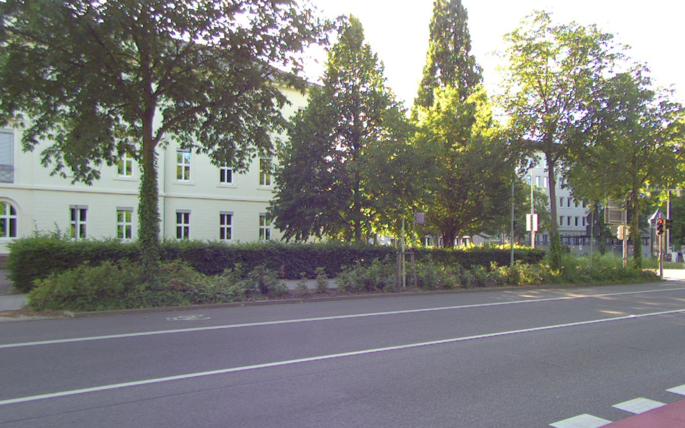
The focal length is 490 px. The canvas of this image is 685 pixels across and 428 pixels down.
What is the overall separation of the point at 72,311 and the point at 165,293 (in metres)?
2.17

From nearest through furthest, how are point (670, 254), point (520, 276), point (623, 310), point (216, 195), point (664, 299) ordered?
point (623, 310) < point (664, 299) < point (520, 276) < point (216, 195) < point (670, 254)

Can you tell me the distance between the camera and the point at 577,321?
366 inches

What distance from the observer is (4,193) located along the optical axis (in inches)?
1073

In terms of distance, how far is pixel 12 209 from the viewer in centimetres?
2757

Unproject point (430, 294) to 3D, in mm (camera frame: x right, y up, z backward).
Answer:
(2660, -2360, -14798)

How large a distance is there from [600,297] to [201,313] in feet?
35.2

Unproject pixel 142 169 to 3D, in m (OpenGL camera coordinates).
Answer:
(-5.13, 1.10, -12.32)

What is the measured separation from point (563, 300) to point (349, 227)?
1342 cm

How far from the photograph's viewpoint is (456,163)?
2436 centimetres

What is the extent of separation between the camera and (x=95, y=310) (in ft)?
34.8

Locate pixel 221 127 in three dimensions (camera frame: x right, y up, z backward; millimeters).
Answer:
(-3683, 2526, -14729)

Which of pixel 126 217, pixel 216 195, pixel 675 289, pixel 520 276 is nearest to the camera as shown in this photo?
pixel 675 289

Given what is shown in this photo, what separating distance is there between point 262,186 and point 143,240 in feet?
78.3

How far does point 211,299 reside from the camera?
40.0ft

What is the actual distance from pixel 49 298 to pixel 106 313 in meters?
1.79

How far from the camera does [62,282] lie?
35.9 ft

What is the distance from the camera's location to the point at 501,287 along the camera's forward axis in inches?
694

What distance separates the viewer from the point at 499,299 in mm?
13236

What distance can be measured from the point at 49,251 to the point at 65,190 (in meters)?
15.3

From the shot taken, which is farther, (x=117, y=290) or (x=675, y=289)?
(x=675, y=289)

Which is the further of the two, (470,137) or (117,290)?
(470,137)

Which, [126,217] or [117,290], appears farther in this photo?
[126,217]
